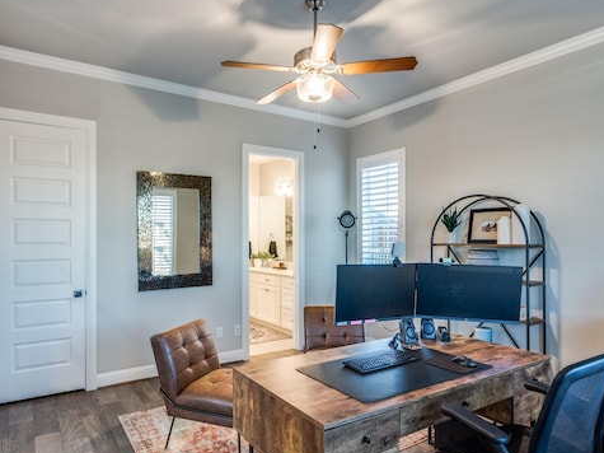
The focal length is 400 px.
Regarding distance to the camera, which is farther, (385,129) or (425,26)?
(385,129)

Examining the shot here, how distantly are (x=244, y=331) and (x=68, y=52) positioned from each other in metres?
3.11

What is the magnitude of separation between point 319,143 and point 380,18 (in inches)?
90.2

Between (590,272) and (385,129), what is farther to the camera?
(385,129)

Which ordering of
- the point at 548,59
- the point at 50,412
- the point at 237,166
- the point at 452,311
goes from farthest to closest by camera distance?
1. the point at 237,166
2. the point at 548,59
3. the point at 50,412
4. the point at 452,311

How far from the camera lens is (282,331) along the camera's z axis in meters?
5.61

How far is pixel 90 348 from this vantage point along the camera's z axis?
336 centimetres

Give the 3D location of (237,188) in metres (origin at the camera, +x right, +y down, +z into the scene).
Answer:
(-0.72, -0.40, 4.29)

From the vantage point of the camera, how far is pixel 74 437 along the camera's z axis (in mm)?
2587

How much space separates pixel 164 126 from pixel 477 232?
3131 mm

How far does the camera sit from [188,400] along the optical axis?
2327mm

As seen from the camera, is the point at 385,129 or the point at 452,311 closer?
the point at 452,311

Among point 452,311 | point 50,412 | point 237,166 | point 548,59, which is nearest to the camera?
point 452,311

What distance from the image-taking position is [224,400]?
90.5 inches

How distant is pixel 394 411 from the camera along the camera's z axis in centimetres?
160

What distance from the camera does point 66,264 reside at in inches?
128

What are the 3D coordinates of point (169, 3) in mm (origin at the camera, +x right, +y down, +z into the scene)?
(-860, -1440, 2529)

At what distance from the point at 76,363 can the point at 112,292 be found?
2.21 feet

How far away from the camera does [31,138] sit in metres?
3.11

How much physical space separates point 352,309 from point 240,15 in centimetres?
207

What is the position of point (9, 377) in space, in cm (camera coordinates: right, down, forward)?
(-239, 123, 301)

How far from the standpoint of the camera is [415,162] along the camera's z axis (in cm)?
450

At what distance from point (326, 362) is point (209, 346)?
109 centimetres
